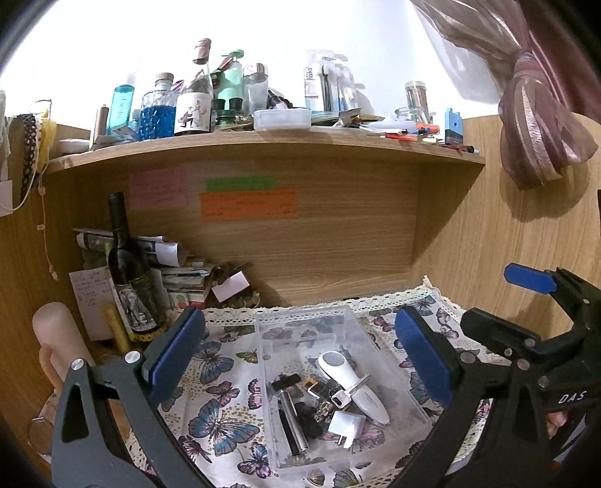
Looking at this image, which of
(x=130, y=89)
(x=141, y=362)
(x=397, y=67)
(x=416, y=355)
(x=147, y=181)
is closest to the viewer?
(x=141, y=362)

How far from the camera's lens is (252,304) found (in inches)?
17.51

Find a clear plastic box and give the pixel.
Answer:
(271, 338)

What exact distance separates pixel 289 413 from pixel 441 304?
15.94 inches

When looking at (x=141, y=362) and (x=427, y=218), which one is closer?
(x=141, y=362)

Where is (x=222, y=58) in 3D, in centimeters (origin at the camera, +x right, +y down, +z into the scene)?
(-14.9, -35.3, 31.7)

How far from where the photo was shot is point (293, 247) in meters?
0.509

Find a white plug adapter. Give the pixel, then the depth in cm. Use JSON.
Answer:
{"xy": [346, 426], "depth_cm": 19.1}

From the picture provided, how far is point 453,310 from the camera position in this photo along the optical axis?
410 millimetres

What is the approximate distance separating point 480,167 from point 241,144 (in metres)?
0.414

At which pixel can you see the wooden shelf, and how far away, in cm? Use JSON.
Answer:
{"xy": [262, 144], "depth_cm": 25.5}

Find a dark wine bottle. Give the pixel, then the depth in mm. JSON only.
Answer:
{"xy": [129, 270], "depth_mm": 272}

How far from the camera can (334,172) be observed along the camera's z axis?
0.478 metres

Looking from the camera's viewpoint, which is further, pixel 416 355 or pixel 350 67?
pixel 350 67

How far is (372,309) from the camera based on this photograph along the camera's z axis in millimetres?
483

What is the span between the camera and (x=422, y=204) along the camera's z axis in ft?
1.693

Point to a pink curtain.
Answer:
(537, 124)

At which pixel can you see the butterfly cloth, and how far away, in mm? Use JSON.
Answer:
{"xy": [222, 379], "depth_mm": 293}

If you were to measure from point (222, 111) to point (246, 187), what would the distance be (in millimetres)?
193

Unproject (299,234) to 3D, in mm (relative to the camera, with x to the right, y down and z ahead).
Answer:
(-1, -20, 504)

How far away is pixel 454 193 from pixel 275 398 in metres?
0.499

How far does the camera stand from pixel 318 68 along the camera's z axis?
363 mm

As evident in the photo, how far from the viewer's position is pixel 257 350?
0.352m
